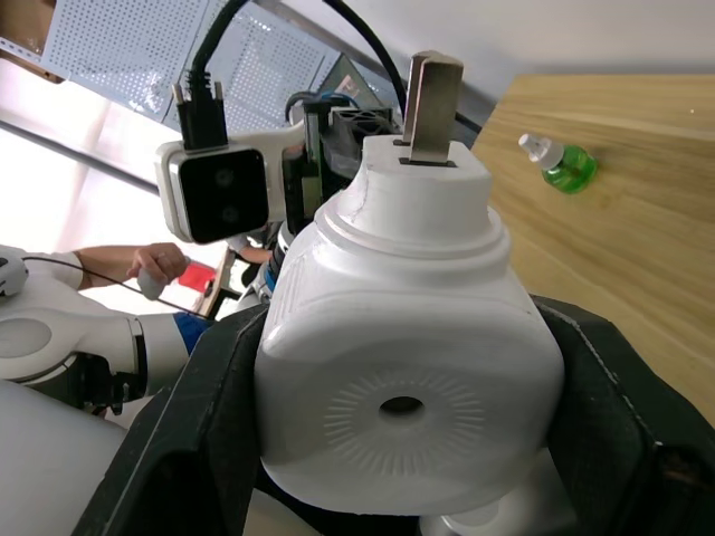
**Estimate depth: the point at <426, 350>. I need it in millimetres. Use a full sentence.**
Looking through the camera, the point at <426, 350> is about 71 mm away.

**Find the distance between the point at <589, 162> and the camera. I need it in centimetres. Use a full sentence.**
From where the picture was taken, the point at <589, 162> is about 42.9 cm away.

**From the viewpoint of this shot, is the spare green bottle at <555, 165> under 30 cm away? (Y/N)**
N.

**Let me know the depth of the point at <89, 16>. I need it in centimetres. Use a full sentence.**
Along the camera's viewing axis, the point at <89, 16> is 123.2 cm out.

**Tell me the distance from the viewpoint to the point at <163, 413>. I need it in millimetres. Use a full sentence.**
From where the picture was taken, the point at <163, 413> is about 62 mm away.

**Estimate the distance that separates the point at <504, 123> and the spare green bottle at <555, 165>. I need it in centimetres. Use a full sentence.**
The real-world distance between the point at <504, 123> and the spare green bottle at <555, 165> is approximately 21.2 cm.

